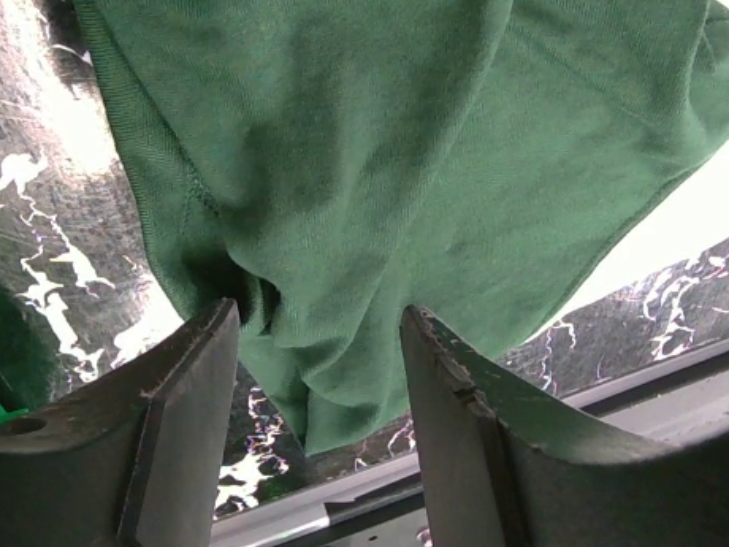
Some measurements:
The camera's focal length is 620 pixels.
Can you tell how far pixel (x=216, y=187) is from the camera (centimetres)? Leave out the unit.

17.3

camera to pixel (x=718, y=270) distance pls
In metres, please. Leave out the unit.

0.336

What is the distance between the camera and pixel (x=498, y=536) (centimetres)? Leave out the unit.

7.3

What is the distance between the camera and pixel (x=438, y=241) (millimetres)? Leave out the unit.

229

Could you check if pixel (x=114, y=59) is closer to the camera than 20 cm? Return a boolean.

true

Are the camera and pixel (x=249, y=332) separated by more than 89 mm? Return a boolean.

true

